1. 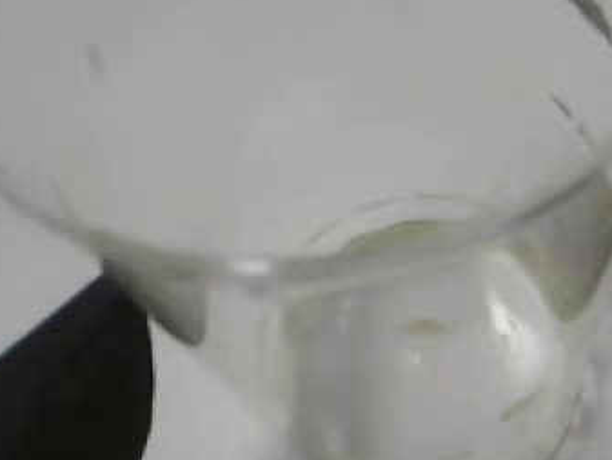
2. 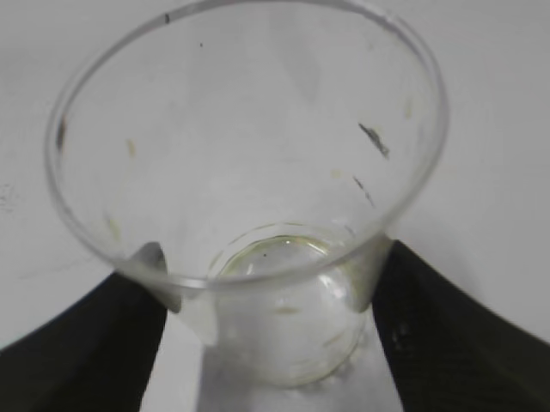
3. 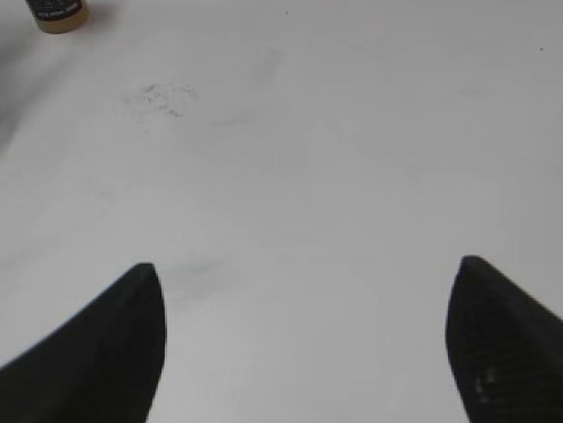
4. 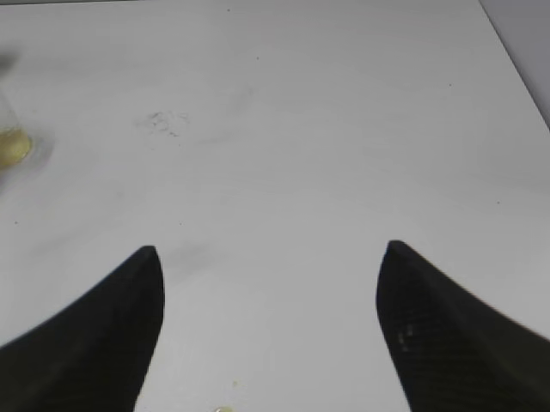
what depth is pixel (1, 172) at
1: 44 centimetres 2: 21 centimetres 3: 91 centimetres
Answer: 1: 44 centimetres
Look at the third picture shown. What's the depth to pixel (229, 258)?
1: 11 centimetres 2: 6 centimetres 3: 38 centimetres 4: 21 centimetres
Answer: 3: 38 centimetres
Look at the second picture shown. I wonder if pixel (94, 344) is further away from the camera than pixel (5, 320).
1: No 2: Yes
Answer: 1: No
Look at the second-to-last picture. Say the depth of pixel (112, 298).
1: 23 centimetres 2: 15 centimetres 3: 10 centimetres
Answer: 3: 10 centimetres
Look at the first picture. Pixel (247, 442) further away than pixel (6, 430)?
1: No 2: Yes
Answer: 2: Yes
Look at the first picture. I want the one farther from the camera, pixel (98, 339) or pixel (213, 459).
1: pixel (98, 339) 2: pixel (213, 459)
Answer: 2: pixel (213, 459)
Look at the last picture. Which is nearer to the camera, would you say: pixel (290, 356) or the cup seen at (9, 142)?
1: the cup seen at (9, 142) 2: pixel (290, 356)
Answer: 2: pixel (290, 356)
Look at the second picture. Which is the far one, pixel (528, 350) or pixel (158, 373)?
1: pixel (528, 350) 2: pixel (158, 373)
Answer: 2: pixel (158, 373)
